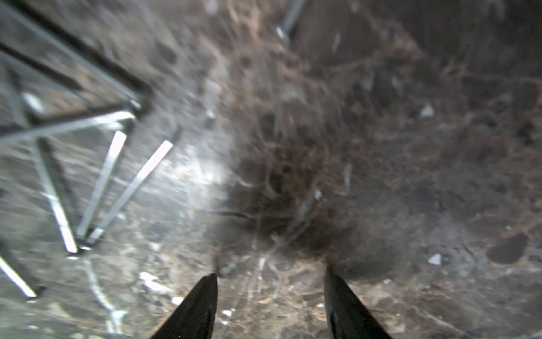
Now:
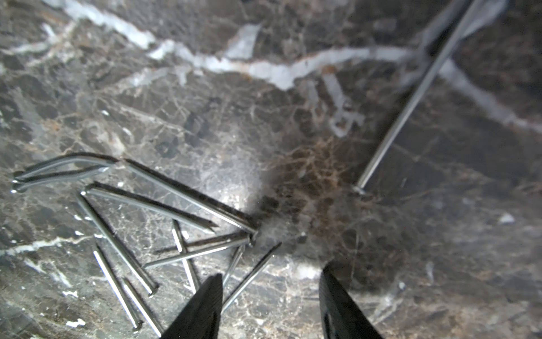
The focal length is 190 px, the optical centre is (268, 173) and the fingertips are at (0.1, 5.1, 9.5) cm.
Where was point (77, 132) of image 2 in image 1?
out of view
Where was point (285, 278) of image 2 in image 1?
[187, 183]
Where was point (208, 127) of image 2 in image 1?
out of view
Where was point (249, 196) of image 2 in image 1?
[131, 36]
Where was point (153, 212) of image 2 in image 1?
out of view
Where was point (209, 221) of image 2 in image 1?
[70, 77]
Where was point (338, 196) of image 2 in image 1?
[257, 55]
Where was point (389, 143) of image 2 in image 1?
out of view
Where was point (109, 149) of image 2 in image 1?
out of view
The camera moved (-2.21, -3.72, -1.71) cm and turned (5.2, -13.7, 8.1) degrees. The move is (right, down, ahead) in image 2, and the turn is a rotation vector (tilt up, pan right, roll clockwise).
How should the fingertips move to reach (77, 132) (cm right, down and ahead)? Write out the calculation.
Match in image 1: out of view, so can't triangulate
Depth ≈ 9.4 cm
Right of the camera = (x - centre x) · depth / focal length = (77 - 268) · 9.4 / 190 = -9.4 cm
Down from the camera = (y - centre y) · depth / focal length = (132 - 173) · 9.4 / 190 = -2.0 cm
Offset = (right, down, depth) - fingertips = (-9.4, -2.0, 9.4) - (0.1, 5.1, 9.5) = (-9.5, -7.1, -0.1) cm
If I closed now, would that point be between the fingertips? no
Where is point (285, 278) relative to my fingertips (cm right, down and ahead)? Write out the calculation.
Match in image 1: (187, 183)
Lens distortion: small, but non-square pixels can throw off triangulation
Depth ≈ 10.1 cm
Right of the camera ≈ 0.9 cm
Down from the camera ≈ 5.2 cm
Offset = (right, down, depth) - fingertips = (0.9, 5.2, 10.1) - (0.1, 5.1, 9.5) = (0.8, 0.1, 0.6) cm
If I closed now, would that point be between the fingertips? yes
